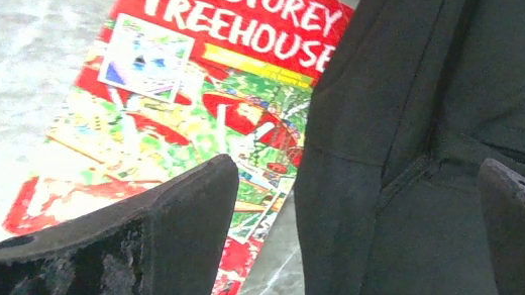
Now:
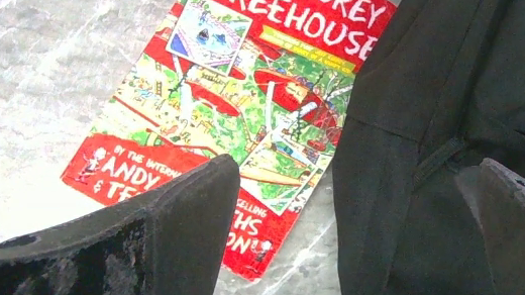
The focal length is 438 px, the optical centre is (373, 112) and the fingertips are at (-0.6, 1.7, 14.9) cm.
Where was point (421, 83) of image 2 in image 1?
[381, 102]
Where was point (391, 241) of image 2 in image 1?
[359, 262]
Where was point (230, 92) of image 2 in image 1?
[177, 120]
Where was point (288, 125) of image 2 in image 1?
[244, 149]
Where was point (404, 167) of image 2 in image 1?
[366, 194]
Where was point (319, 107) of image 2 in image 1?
[276, 127]
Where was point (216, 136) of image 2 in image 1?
[167, 168]
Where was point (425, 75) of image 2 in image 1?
[385, 91]
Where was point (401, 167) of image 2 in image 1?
[363, 195]
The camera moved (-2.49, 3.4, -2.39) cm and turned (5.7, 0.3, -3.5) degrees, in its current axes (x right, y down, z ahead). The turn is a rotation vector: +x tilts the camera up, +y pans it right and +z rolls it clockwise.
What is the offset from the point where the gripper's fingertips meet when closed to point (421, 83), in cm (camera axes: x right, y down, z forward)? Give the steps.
In image 1: (381, 102)
Lens distortion: small
Corrected for the turn = (381, 102) rotated by (-5.7, -0.3, 3.5) degrees = (378, 146)
Shift in y = 146 - 83 = 63 px
Pixels from centre = 146 - 112 = 34 px
Depth = (focal length * move down - pixels from centre * move ahead) / shift = (438 * 3.4 - 34 * (-2.39)) / 63 = (1489.2 - (-81.26)) / 63 = 1570.46 / 63 = 24.9 cm
Right of the camera = (x - centre x) * depth / focal length = (421 - 373) * 24.9 / 438 = 2.7 cm
Down from the camera = (y - centre y) * depth / focal length = (83 - 112) * 24.9 / 438 = -1.6 cm
Offset = (right, down, depth) - fingertips = (2.7, -1.6, 24.9) - (-0.6, 1.7, 14.9) = (3.3, -3.3, 10.0) cm
Would the fingertips close on that exact spot? no
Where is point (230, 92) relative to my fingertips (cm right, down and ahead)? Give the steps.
In image 1: (177, 120)
Lens distortion: small
Corrected for the turn = (177, 120) rotated by (-5.7, -0.3, 3.5) degrees = (172, 152)
Shift in y = 152 - 92 = 60 px
Pixels from centre = 152 - 112 = 40 px
Depth = (focal length * move down - pixels from centre * move ahead) / shift = (438 * 3.4 - 40 * (-2.39)) / 60 = (1489.2 - (-95.6)) / 60 = 1584.8 / 60 = 26.4 cm
Right of the camera = (x - centre x) * depth / focal length = (230 - 373) * 26.4 / 438 = -8.6 cm
Down from the camera = (y - centre y) * depth / focal length = (92 - 112) * 26.4 / 438 = -1.2 cm
Offset = (right, down, depth) - fingertips = (-8.6, -1.2, 26.4) - (-0.6, 1.7, 14.9) = (-8.0, -2.9, 11.5) cm
Would the fingertips close on that exact spot? no
